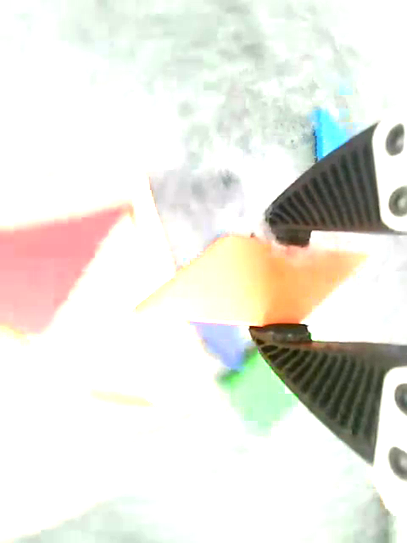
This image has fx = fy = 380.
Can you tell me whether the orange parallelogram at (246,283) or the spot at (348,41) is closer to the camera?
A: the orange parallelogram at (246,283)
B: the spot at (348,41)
A: the orange parallelogram at (246,283)
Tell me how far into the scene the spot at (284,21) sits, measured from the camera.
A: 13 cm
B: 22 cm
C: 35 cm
B: 22 cm
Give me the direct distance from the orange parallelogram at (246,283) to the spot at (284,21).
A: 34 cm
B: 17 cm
B: 17 cm
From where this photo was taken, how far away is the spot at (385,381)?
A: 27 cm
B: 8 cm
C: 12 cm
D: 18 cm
B: 8 cm
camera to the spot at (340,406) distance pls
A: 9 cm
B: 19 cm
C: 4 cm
A: 9 cm
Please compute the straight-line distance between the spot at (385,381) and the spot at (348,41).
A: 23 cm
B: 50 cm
A: 23 cm
